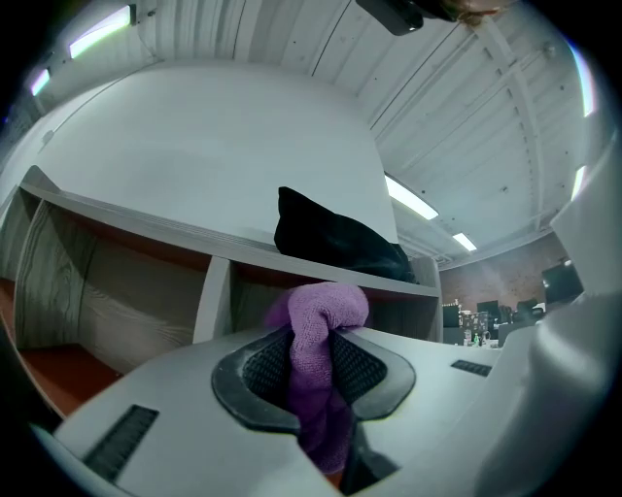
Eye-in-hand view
[request] Is there a black bag in view?
[reply] yes
[request] Along the viewing direction, how far away is point (234, 193)? I need it in millimeters.
[reply] about 242 mm
[request] From the camera, how far is point (265, 230)? I need it in millimeters.
[reply] about 242 mm
[request] At which pixel can you see a wooden shelf, and how far away, in millimeters?
[reply] (186, 236), 80 mm
